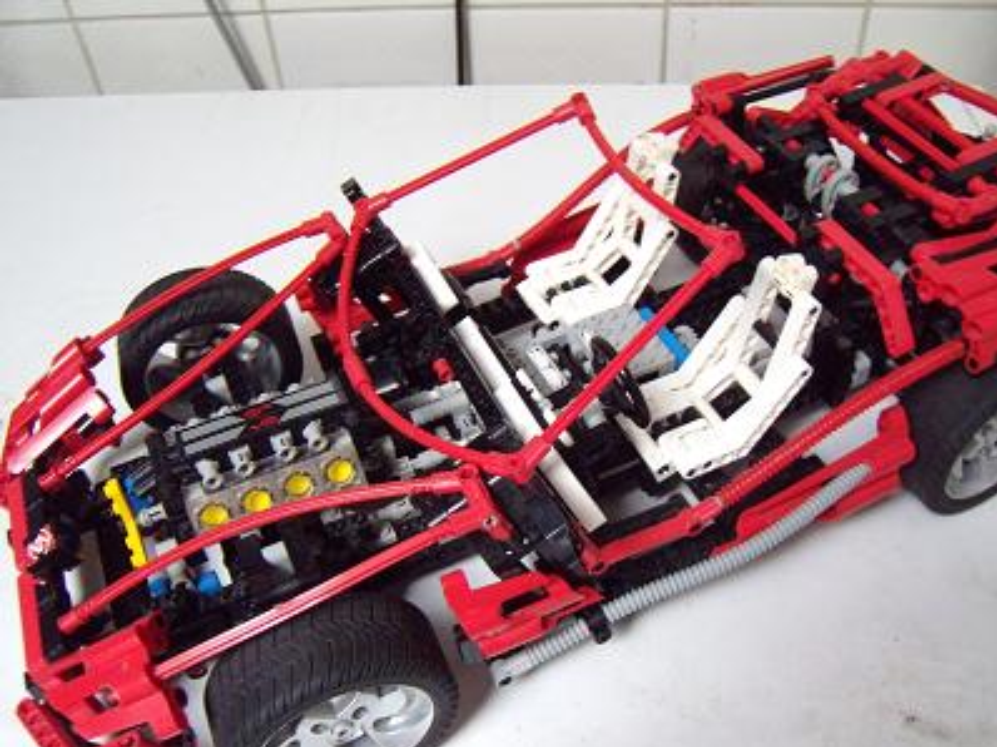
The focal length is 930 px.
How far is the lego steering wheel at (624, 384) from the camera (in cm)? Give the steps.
Endpoints: (589, 339), (647, 426)
True size ≈ 4.1 cm
Size in the image = √((647 - 589)² + (426 - 339)²) = 105 px
Depth = focal length · true size / size in the image = 930 · 4.1 / 105 = 36.3 cm
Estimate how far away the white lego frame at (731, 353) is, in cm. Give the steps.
Endpoints: (818, 275), (642, 459)
True size ≈ 10.4 cm
Size in the image = √((818 - 642)² + (459 - 275)²) = 255 px
Depth = focal length · true size / size in the image = 930 · 10.4 / 255 = 37.9 cm
